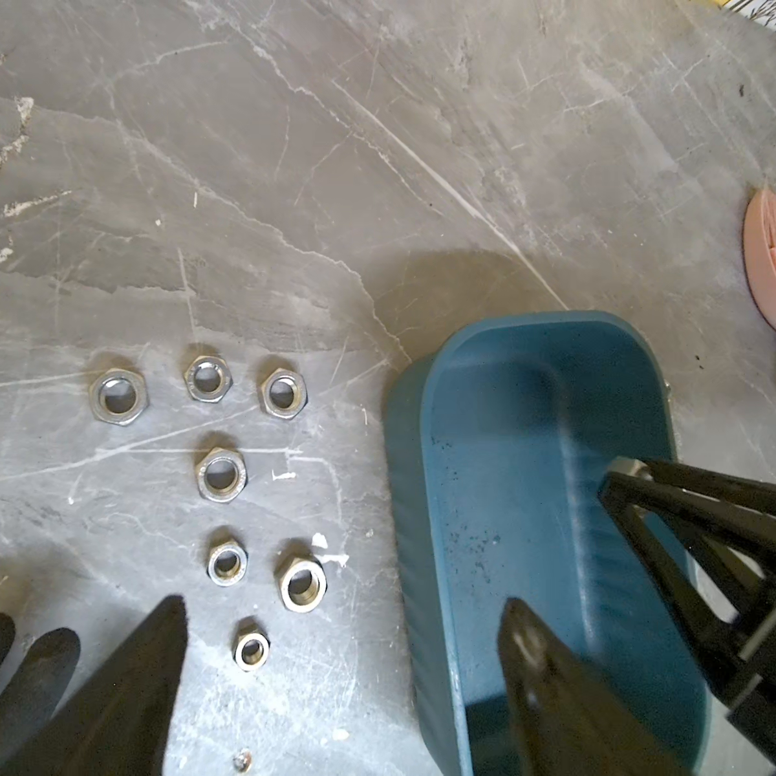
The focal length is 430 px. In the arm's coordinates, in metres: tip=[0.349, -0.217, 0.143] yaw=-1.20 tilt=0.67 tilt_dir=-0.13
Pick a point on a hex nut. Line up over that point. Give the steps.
Hex nut: pixel (300, 580)
Spot straight below the gripper: (239, 510)
Error right in the picture ≈ 0.032 m
Error up in the picture ≈ -0.035 m
Picture right, in the arm's axes = (cos(yaw), sin(yaw)) = (cos(-1.20), sin(-1.20)) = (0.362, -0.932)
Picture up, in the arm's axes = (-sin(yaw), cos(yaw)) = (0.932, 0.362)
Move = error right · picture right + error up · picture up = 0.032 · (0.362, -0.932) + (-0.035) · (0.932, 0.362) = (-0.021, -0.042) m
Goal = tip + move = (0.349, -0.217) + (-0.021, -0.042) = (0.328, -0.259) m
Distance to move = √((-0.021)² + (-0.042)²) = 0.047 m
Already lined up (within 0.02 m)? 0.047 ≥ 0.02, so no
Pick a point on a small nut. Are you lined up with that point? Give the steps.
Small nut: pixel (209, 381)
Spot straight below the gripper: (239, 510)
Error right in the picture ≈ -0.017 m
Error up in the picture ≈ 0.064 m
Picture right, in the arm's axes = (cos(yaw), sin(yaw)) = (cos(-1.20), sin(-1.20)) = (0.362, -0.932)
Picture up, in the arm's axes = (-sin(yaw), cos(yaw)) = (0.932, 0.362)
Move = error right · picture right + error up · picture up = -0.017 · (0.362, -0.932) + 0.064 · (0.932, 0.362) = (0.053, 0.039) m
Goal = tip + move = (0.349, -0.217) + (0.053, 0.039) = (0.402, -0.178) m
Distance to move = √(0.053² + 0.039²) = 0.066 m
Lined up (within 0.02 m)? 0.066 ≥ 0.02, so no
